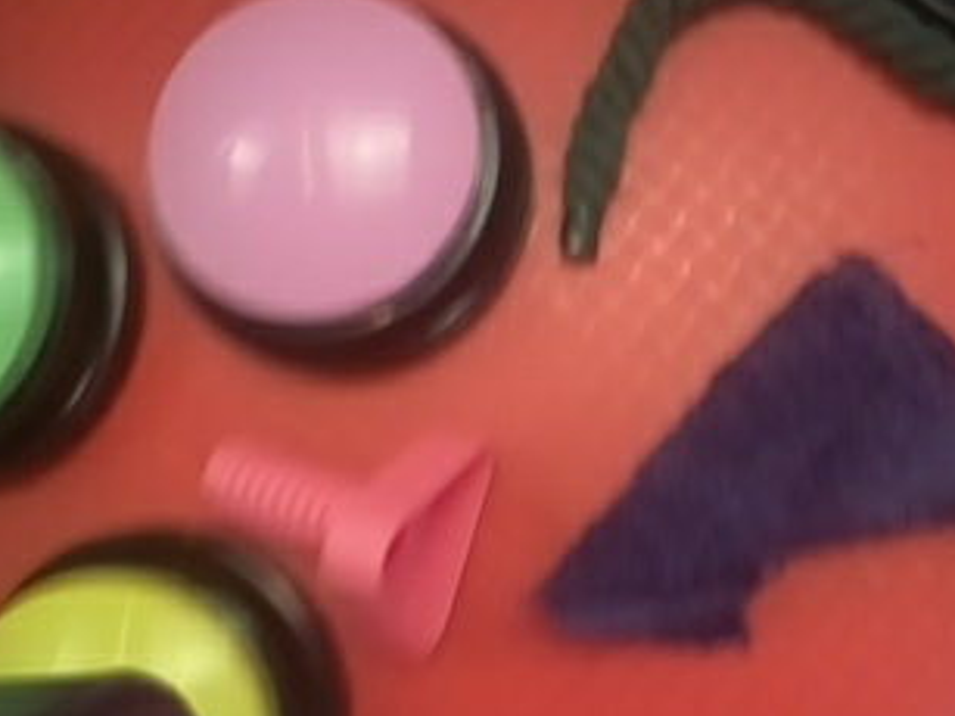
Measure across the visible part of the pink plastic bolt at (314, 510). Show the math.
True span: about 6.1 cm
Edge pixels: (203, 476), (464, 556)
Apparent span = sqrt((464 - 203)^2 + (556 - 476)^2) = 273 px
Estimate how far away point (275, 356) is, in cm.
23.9
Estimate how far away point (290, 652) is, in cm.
21.9
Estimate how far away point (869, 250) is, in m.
0.244
